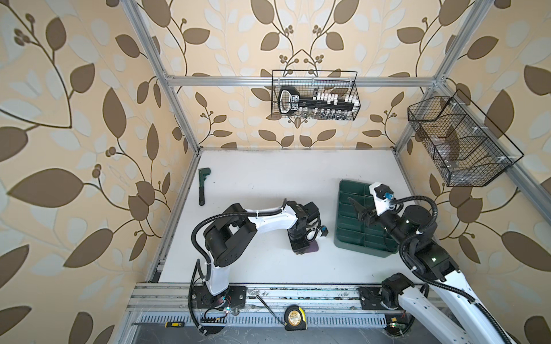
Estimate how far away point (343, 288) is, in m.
0.78
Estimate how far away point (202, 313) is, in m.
0.72
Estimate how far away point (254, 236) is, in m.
0.49
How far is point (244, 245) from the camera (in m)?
0.49
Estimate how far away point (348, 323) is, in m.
0.71
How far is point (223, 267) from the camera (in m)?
0.50
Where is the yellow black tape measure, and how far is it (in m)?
(295, 317), 0.686 m
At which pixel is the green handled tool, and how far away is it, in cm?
(201, 187), 105.3 cm
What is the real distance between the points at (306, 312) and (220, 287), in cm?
31.8
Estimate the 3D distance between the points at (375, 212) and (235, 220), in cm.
38.6
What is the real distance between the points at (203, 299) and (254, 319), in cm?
19.4
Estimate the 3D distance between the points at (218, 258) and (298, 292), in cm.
42.6
